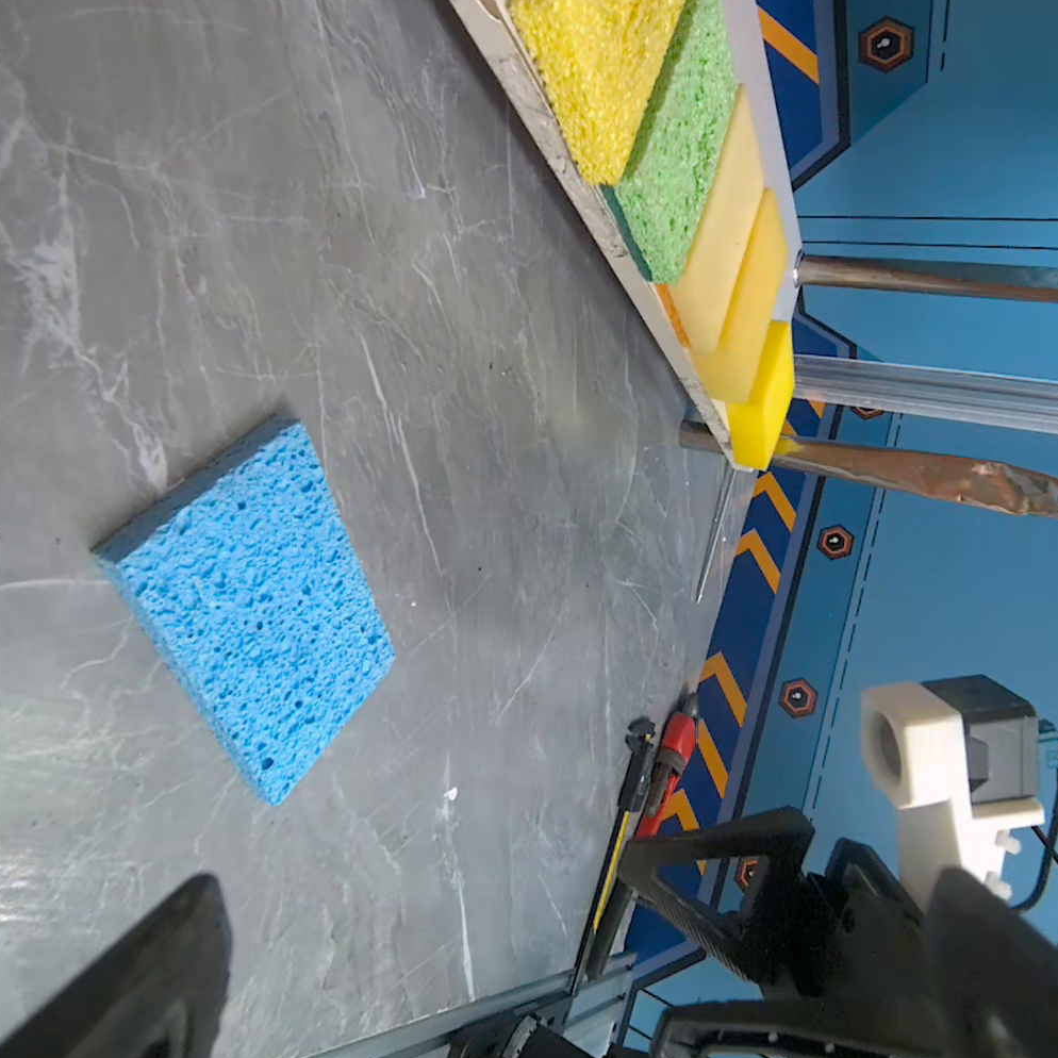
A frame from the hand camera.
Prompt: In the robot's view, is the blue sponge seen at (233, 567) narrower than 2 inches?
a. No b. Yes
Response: a

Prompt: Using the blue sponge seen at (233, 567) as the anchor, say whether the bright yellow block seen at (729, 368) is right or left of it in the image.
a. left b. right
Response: b

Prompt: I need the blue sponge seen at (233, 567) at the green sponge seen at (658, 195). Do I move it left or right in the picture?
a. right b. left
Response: a

